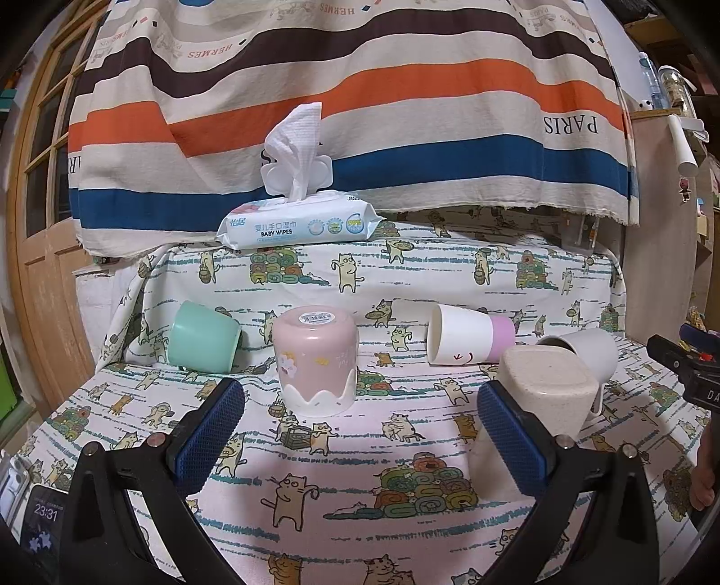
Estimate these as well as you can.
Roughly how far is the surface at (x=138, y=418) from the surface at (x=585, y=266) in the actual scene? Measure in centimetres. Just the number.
73.3
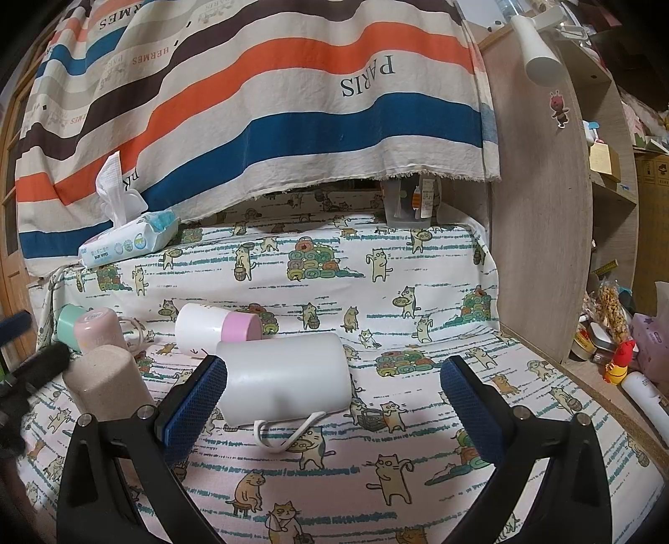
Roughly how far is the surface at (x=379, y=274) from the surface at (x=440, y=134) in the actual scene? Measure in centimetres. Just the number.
22.5
